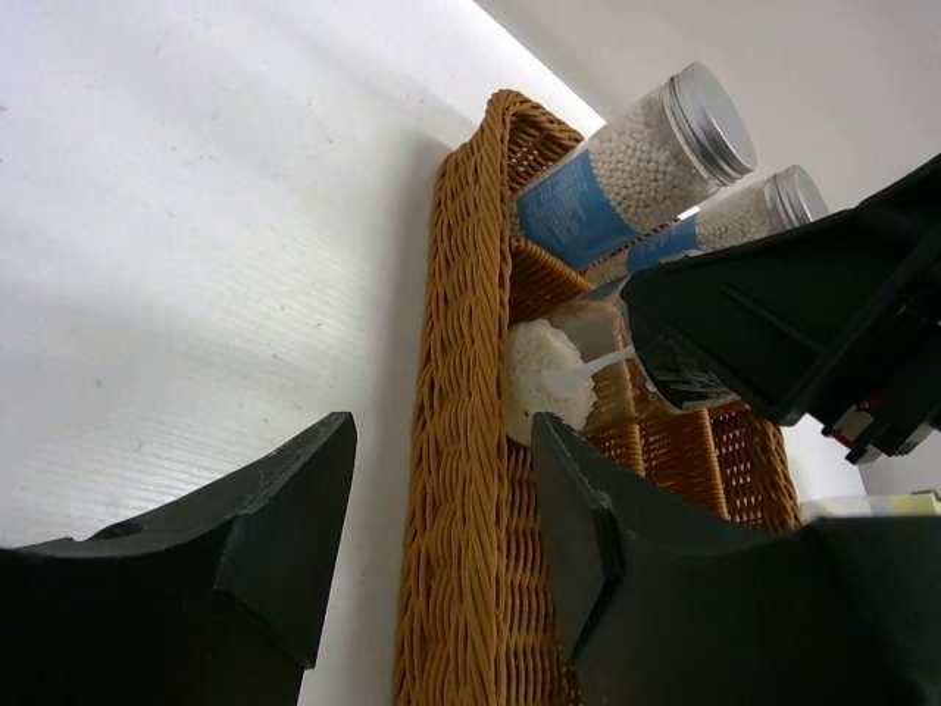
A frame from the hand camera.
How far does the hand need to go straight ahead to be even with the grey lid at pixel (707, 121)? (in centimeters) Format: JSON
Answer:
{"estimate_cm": 15.6}
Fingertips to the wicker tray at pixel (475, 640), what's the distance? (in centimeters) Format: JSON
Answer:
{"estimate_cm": 9.0}
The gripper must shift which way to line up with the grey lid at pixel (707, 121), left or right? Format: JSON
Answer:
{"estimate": "right"}
